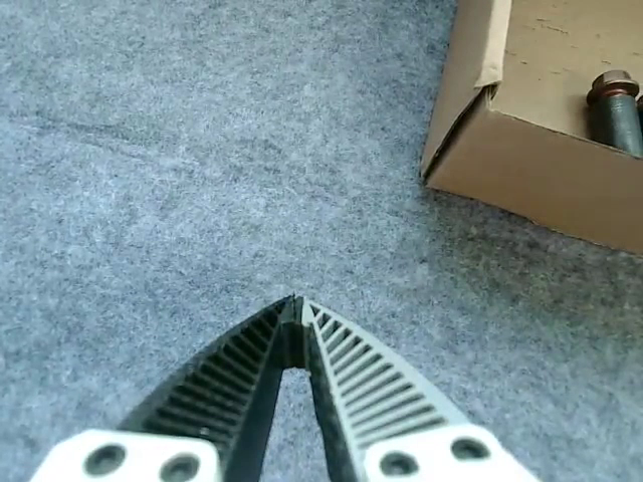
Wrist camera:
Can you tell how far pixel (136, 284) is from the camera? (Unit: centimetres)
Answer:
16.1 centimetres
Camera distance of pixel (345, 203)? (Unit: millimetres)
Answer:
178 millimetres
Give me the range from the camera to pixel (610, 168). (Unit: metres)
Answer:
0.140 metres
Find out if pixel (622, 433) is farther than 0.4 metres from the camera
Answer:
Nope
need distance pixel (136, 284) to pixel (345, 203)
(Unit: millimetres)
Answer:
83 millimetres
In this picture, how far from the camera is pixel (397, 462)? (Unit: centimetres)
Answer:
7.4 centimetres
